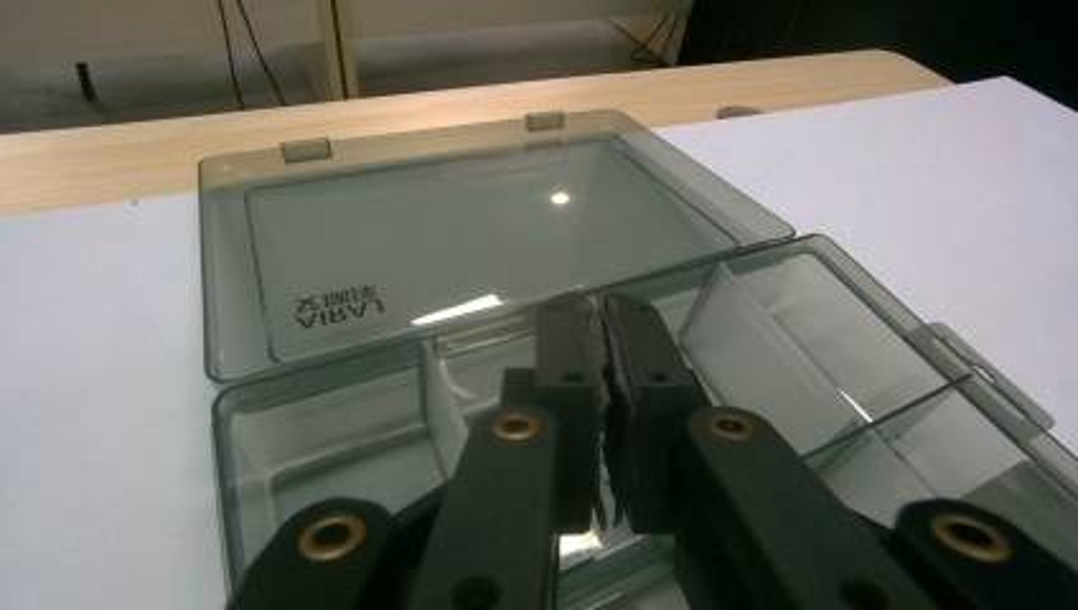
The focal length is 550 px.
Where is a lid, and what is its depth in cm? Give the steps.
Position in the image: (484, 230)
Opposite edges: (203, 275), (678, 151)
Size in the image = √((678 - 203)² + (275 - 151)²) = 491 px
True size ≈ 21.1 cm
Depth = focal length · true size / size in the image = 550 · 21.1 / 491 = 23.6 cm
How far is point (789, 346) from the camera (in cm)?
15.8
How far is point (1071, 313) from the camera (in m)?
0.249
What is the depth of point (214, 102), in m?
1.250
